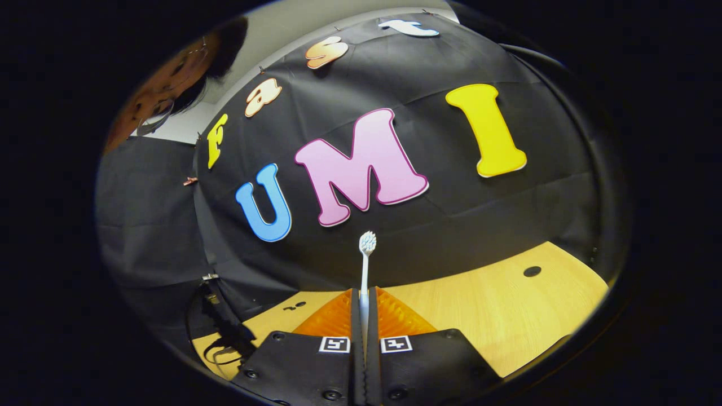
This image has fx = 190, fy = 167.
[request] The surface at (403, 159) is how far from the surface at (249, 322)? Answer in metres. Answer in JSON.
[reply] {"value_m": 0.916}
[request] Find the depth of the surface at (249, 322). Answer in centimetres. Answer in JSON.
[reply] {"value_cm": 50.5}
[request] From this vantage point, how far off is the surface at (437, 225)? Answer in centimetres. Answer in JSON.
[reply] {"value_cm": 45.7}
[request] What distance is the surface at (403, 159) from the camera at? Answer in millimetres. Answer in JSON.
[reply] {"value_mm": 448}
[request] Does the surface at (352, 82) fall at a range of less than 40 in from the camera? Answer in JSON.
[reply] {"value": true}
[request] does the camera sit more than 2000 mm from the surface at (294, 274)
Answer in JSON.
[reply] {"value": false}
